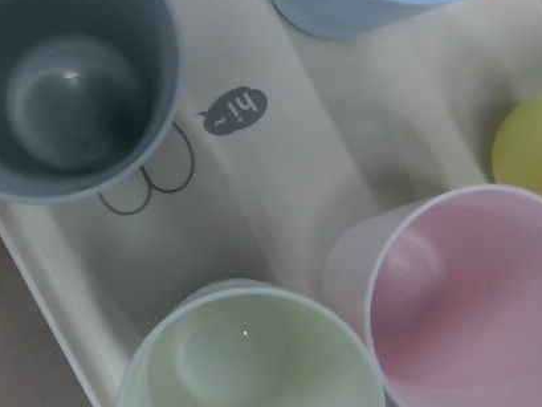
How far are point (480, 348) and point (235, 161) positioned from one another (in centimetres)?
11.6

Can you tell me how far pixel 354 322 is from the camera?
0.615ft

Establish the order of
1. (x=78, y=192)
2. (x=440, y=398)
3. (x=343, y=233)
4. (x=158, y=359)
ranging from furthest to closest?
(x=343, y=233)
(x=158, y=359)
(x=440, y=398)
(x=78, y=192)

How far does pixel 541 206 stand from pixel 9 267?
0.190m

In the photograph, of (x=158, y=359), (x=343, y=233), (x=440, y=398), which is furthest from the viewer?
(x=343, y=233)

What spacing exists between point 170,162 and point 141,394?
9.4cm

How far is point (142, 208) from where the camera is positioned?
24.4 cm

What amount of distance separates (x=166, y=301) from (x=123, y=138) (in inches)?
2.67

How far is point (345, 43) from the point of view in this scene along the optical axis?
0.259 m

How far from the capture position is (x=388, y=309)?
0.856 feet

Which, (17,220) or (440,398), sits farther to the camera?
(17,220)

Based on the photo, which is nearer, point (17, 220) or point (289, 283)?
point (17, 220)

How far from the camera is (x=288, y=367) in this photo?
23.9cm

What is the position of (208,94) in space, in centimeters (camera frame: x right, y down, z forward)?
(-2.5, -4.4, 24.9)

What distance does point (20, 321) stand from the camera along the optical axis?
0.237 meters

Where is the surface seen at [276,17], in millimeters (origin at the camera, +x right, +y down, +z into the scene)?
(2, -76, 253)

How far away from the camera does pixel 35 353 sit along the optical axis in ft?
0.782

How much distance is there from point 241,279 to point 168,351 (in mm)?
42

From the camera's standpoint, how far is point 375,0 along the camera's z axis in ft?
0.576

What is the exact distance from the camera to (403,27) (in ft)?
0.864

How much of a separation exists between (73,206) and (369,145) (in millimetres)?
124

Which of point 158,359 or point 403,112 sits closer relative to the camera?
point 158,359

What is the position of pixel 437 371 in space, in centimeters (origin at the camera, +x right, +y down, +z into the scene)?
(5.9, 6.0, 22.0)
